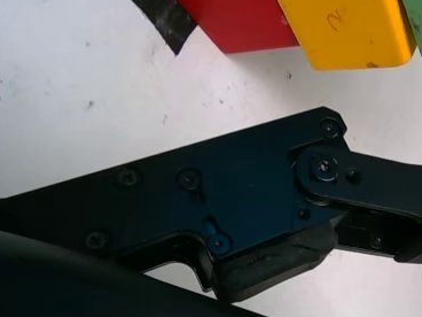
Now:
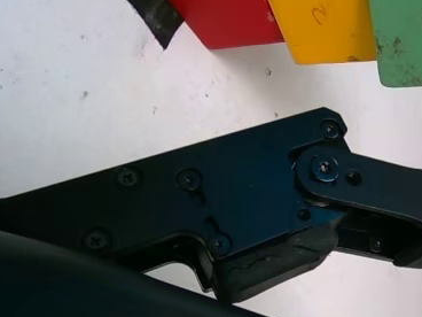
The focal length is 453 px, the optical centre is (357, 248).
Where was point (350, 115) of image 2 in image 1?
[376, 118]
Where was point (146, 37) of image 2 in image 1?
[156, 43]
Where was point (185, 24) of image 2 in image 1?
[198, 28]
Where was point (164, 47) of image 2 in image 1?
[176, 53]
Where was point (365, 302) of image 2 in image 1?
[388, 310]
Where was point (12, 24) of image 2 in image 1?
[12, 34]
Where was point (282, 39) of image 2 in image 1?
[298, 44]
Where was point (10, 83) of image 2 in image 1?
[11, 95]
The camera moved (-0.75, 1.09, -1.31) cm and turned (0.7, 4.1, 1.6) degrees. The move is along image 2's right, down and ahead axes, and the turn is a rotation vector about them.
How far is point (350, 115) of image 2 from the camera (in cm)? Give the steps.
Match in image 1: (376, 118)
Lens distortion: small
Without the rotation = (376, 118) rotated by (-0.7, -4.1, -1.6) degrees = (340, 124)
Shift in x = 340 − 350 = -10 px
Pixels from centre = 340 − 357 = -17 px
Depth = (focal length × move right − pixels from centre × move ahead) ÷ shift = (453 × (-0.75) − (-17) × (-1.31)) ÷ (-10) = (-339.75 − 22.27) ÷ (-10) = -362.02 ÷ (-10) = 36.2 cm
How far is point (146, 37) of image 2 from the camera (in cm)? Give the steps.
Match in image 1: (156, 43)
Lens distortion: small
Without the rotation = (156, 43) rotated by (-0.7, -4.1, -1.6) degrees = (111, 49)
Shift in x = 111 − 146 = -35 px
Pixels from centre = 111 − 357 = -246 px
Depth = (focal length × move right − pixels from centre × move ahead) ÷ shift = (453 × (-0.75) − (-246) × (-1.31)) ÷ (-35) = (-339.75 − 322.26) ÷ (-35) = -662.01 ÷ (-35) = 18.9 cm
